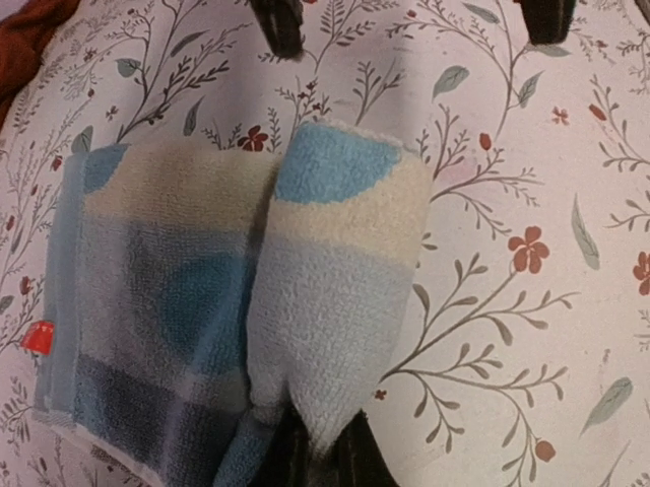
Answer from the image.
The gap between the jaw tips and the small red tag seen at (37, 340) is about 14.3cm.
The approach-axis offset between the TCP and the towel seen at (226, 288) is 2.7cm.
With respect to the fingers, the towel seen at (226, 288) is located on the left.
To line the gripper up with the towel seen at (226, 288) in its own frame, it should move 3.1cm left and 2.7cm up.
